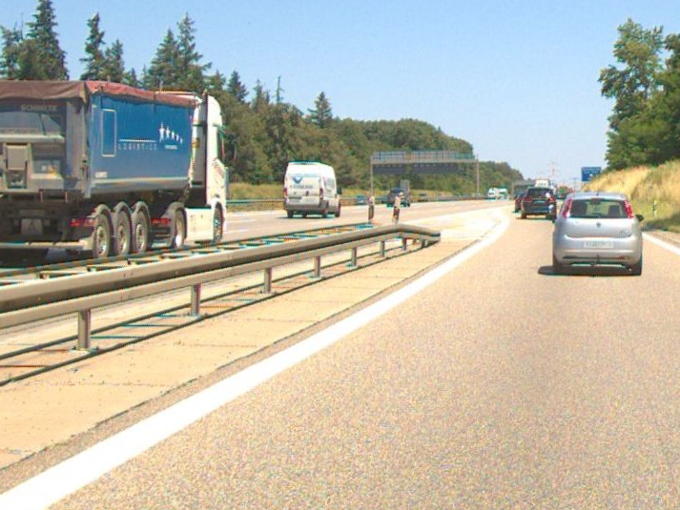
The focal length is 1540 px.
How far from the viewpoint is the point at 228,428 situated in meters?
10.0

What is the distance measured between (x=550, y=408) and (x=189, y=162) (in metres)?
27.5

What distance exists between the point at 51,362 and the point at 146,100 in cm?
1934

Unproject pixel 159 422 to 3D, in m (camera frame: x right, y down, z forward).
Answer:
(-1.13, 1.02, 10.24)

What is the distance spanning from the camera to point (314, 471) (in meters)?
8.49

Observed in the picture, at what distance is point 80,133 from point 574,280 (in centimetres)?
942

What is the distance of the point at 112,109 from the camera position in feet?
99.9

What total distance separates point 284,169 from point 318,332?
62669mm

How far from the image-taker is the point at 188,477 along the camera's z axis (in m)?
8.37

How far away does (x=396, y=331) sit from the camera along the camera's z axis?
16.7 m

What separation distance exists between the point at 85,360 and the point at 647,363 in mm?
4866

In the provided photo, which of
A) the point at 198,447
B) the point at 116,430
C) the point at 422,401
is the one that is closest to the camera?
the point at 198,447

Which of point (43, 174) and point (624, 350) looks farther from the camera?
point (43, 174)

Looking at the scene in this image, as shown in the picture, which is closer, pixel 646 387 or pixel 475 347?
pixel 646 387

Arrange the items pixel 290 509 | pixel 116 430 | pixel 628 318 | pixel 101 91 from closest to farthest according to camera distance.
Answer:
pixel 290 509
pixel 116 430
pixel 628 318
pixel 101 91

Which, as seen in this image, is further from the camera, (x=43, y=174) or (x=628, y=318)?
(x=43, y=174)

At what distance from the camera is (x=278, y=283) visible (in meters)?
24.3

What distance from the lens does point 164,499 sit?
7720 millimetres

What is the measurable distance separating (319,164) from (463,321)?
202ft

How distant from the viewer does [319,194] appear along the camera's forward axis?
78.7 meters

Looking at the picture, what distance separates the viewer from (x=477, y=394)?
1146 cm

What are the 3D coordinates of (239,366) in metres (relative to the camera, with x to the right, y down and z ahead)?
(-0.83, 0.90, 13.38)

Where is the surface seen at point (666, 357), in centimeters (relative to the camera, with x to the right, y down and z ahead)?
(295, 91, 1379)
